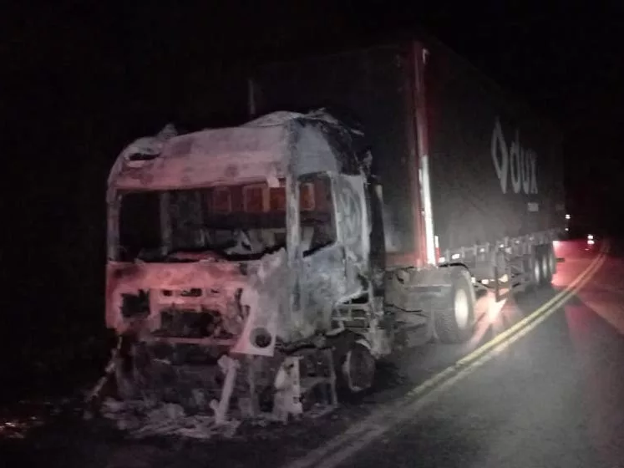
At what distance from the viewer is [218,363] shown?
783 centimetres

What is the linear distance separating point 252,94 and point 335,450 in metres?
6.38

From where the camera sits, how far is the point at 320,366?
8.39 m

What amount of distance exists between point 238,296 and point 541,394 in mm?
3383

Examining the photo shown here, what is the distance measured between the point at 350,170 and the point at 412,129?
1.78 meters

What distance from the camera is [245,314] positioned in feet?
25.9

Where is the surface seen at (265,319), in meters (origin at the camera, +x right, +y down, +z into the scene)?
(-0.44, 0.81, 7.70)

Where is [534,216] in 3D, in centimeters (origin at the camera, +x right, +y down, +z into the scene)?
(513, -41, 1896)

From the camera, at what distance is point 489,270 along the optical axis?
14148mm

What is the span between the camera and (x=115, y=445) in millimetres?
7287

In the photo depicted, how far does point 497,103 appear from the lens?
15101 mm

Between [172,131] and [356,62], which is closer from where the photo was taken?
[172,131]

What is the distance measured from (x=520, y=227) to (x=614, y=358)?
6970 mm

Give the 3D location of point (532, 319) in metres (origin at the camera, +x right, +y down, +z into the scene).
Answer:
(3.75, 1.46, 13.96)

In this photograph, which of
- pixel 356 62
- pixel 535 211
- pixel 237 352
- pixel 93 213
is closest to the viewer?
pixel 237 352

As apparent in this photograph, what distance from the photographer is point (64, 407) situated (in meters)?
8.79

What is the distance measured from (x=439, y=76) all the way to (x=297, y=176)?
4200 millimetres

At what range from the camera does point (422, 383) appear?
9417 millimetres

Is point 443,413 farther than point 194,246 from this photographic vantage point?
No

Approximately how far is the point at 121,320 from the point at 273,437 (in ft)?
7.24

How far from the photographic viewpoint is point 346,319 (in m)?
9.18

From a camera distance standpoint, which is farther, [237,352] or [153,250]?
[153,250]

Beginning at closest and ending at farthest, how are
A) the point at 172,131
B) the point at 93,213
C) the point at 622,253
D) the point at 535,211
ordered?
the point at 172,131, the point at 93,213, the point at 535,211, the point at 622,253
